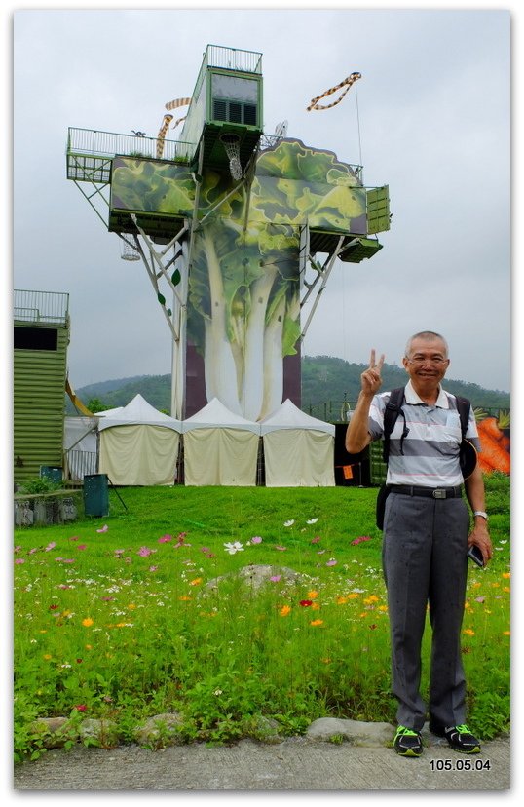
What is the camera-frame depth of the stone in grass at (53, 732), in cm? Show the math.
Edge pixels: (31, 729), (75, 729)
Actual size parallel to the image plane ≈ 16.2 cm
Size in the image = 75 - 31 = 44 px
Focal length ≈ 690 px
Distance = focal length × actual size / size in the image = 690 × 16.2 / 44 = 254.0 cm
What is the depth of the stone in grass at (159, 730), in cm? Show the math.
Edge pixels: (135, 735), (182, 725)
Actual size parallel to the image plane ≈ 17.9 cm
Size in the image = √((182 - 135)² + (735 - 725)²) = 48 px
Distance = focal length × actual size / size in the image = 690 × 17.9 / 48 = 257.3 cm
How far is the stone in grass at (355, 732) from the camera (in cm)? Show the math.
Edge pixels: (307, 728), (393, 736)
Actual size parallel to the image plane ≈ 32.5 cm
Size in the image = √((393 - 307)² + (736 - 728)²) = 86 px
Distance = focal length × actual size / size in the image = 690 × 32.5 / 86 = 260.8 cm
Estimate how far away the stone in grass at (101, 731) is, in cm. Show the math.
Edge pixels: (79, 733), (117, 733)
Actual size parallel to the image plane ≈ 13.9 cm
Size in the image = 117 - 79 = 38 px
Distance = focal length × actual size / size in the image = 690 × 13.9 / 38 = 252.4 cm
